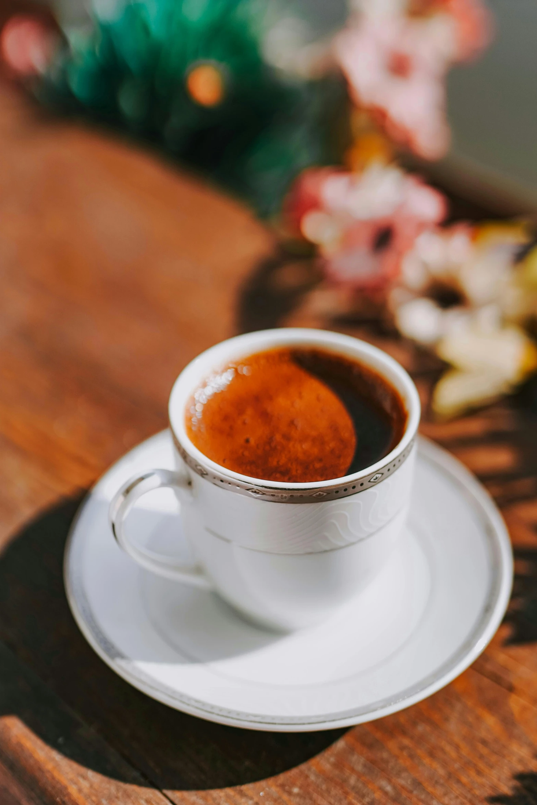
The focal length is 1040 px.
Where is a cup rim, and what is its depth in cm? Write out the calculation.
Location: (272, 342)
Edges: (168, 405), (417, 393)
Apparent size = √((417 - 168)² + (405 - 393)²) = 249 px
True size ≈ 6.6 cm
Distance = focal length · true size / apparent size = 1040 · 6.6 / 249 = 27.6 cm
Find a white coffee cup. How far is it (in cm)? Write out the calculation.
Location: (279, 519)
Edges: (166, 577), (419, 408)
Apparent size = √((419 - 166)² + (577 - 408)²) = 304 px
True size ≈ 7.3 cm
Distance = focal length · true size / apparent size = 1040 · 7.3 / 304 = 25.0 cm
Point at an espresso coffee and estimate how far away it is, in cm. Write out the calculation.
Location: (296, 416)
Edges: (185, 416), (406, 415)
Apparent size = √((406 - 185)² + (416 - 415)²) = 221 px
True size ≈ 5.7 cm
Distance = focal length · true size / apparent size = 1040 · 5.7 / 221 = 26.8 cm
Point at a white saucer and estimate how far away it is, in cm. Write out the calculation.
Location: (303, 663)
Edges: (77, 621), (505, 602)
Apparent size = √((505 - 77)² + (621 - 602)²) = 428 px
True size ≈ 10.8 cm
Distance = focal length · true size / apparent size = 1040 · 10.8 / 428 = 26.2 cm
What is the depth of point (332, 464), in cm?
25.3
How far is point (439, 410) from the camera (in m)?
0.332
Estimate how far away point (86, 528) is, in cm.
28.3
